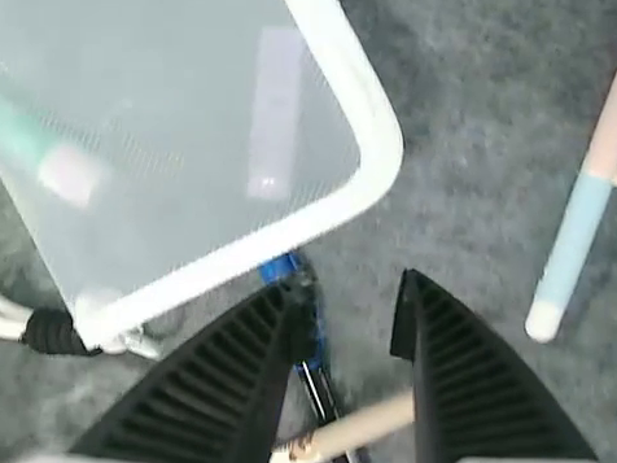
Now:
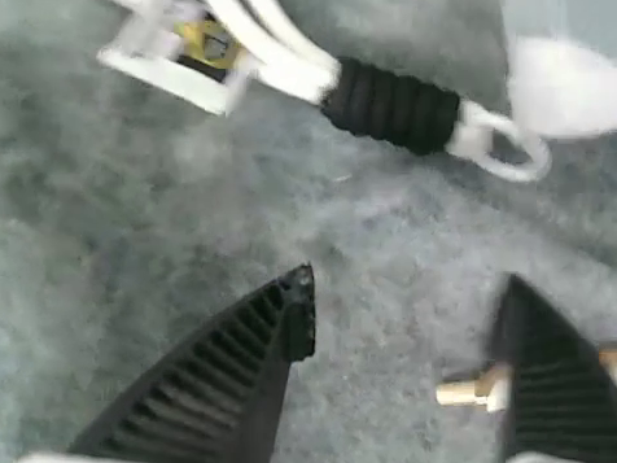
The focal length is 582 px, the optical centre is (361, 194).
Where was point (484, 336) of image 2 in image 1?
hidden
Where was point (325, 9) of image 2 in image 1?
[25, 281]
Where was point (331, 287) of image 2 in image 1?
hidden
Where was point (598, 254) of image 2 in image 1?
hidden
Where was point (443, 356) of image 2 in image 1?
out of view
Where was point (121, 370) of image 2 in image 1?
out of view
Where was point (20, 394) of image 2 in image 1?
out of view
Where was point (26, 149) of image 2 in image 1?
out of view
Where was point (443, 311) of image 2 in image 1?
hidden
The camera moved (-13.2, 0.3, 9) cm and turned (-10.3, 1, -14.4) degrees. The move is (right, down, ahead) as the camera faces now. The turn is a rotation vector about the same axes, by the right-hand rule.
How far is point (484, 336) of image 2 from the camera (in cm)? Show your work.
In image 1: hidden, so can't triangulate
Depth by eye ≈ 16.4 cm
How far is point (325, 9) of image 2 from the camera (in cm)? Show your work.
In image 1: (25, 281)
Lens distortion: small
Without the rotation = (25, 281) rotated by (10.3, -1, 14.4) degrees = (12, 89)
Parallax in x = 12 - 325 = -313 px
Pixels from centre = 12 - 361 = -349 px
Depth = (focal length × move right - pixels from centre × move ahead) / parallax = (582 × (-13.2) - (-349) × 9) / (-313) = (-7682.4 - (-3141)) / (-313) = -4541.4 / (-313) = 14.5 cm
